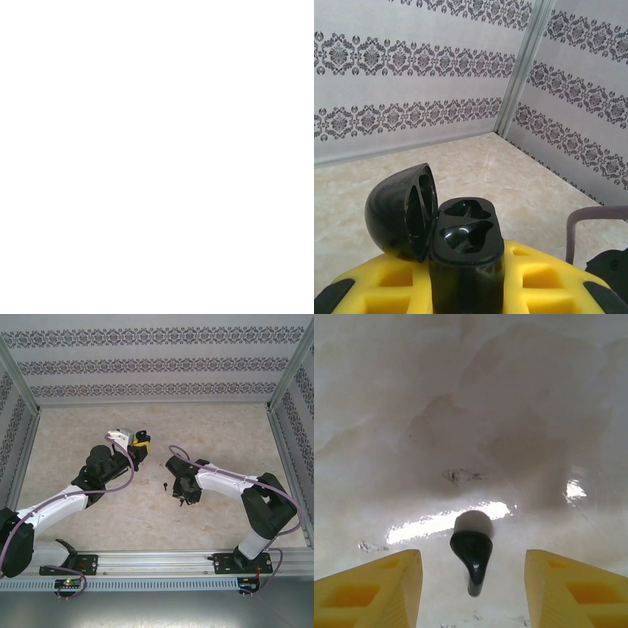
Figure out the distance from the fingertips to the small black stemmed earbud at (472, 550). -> Estimated at 1.2cm.
